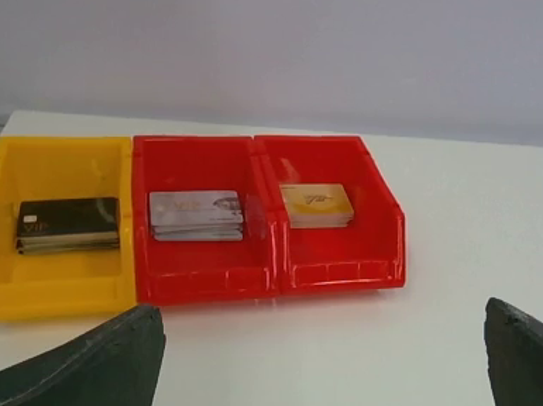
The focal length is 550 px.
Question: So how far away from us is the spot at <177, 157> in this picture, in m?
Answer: 0.585 meters.

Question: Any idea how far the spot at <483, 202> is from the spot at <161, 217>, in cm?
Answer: 39.2 centimeters.

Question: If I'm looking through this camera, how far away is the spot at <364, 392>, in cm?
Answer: 44.2 centimeters.

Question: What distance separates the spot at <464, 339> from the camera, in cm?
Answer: 49.5 centimeters.

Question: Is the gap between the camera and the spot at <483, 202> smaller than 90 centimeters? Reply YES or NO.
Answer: YES.

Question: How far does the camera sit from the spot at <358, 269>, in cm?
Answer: 50.1 centimeters.

